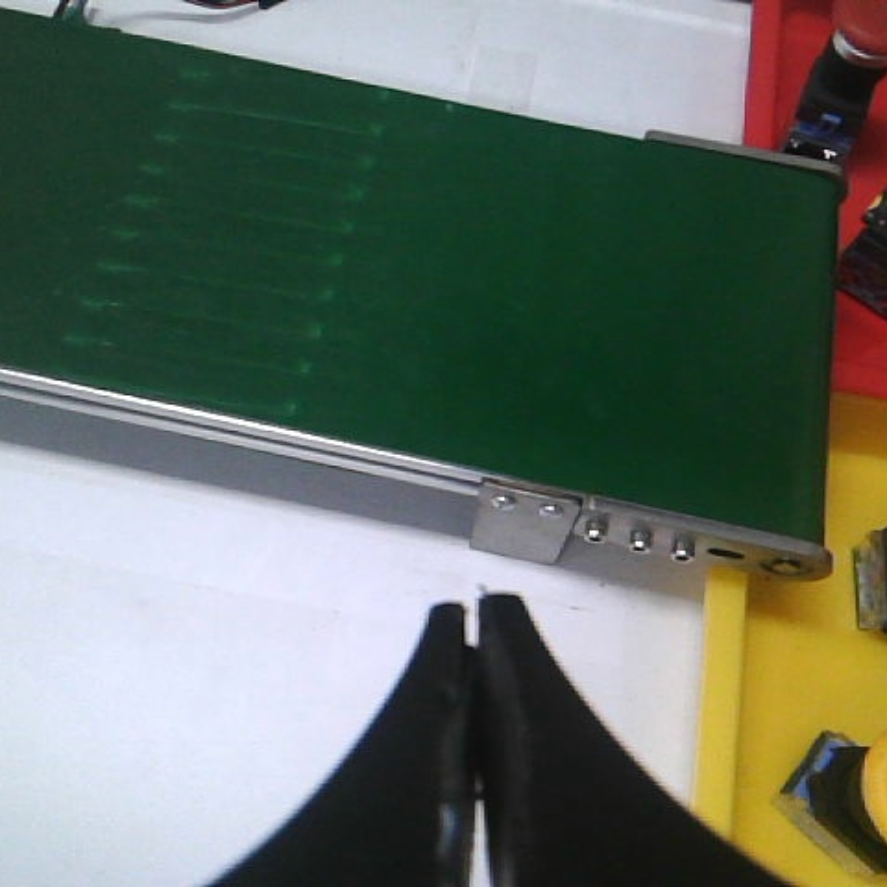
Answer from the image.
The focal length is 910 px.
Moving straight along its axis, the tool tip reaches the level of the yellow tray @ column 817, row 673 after 187 millimetres.
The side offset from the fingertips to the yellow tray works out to 124 millimetres right.
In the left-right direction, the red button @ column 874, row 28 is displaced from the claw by 160 millimetres right.
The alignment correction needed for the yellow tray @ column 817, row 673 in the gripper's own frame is 124 millimetres right and 134 millimetres down.
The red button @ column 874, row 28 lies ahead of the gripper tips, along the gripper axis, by 310 millimetres.
